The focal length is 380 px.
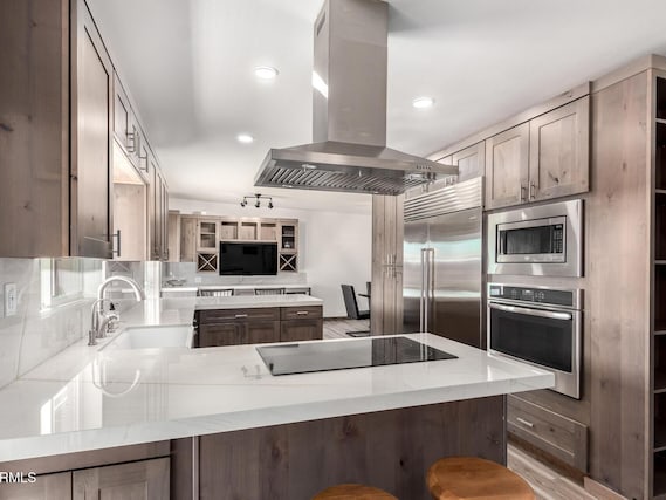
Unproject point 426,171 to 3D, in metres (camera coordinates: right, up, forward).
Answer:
(0.42, 0.35, 1.74)

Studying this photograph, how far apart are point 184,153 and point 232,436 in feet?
10.8

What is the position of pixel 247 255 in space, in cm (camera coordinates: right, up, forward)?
(-161, -11, 721)

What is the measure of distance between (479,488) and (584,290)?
1546 mm

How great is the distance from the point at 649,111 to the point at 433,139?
163 centimetres

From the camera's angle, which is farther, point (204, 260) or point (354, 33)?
point (204, 260)

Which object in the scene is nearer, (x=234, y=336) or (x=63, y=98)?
(x=63, y=98)

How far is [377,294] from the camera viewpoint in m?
4.62

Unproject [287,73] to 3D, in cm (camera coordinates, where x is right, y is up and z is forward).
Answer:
(-26, 100, 216)

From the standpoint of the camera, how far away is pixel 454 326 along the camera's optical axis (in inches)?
129

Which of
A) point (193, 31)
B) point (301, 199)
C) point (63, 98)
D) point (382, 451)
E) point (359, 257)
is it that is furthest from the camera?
point (359, 257)

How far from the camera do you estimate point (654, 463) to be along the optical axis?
229cm

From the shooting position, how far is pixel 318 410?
112 centimetres

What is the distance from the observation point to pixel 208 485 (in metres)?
1.25

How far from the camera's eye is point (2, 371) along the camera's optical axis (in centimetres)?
124

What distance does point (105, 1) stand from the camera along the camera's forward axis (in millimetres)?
1537

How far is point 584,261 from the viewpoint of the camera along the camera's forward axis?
228 centimetres

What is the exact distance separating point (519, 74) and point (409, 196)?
1.90 metres

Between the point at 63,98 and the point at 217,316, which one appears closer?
the point at 63,98

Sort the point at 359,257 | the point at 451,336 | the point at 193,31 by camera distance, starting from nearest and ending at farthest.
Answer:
the point at 193,31, the point at 451,336, the point at 359,257

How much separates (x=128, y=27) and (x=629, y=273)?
2733mm

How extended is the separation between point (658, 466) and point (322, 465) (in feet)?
7.14

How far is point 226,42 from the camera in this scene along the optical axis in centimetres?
186
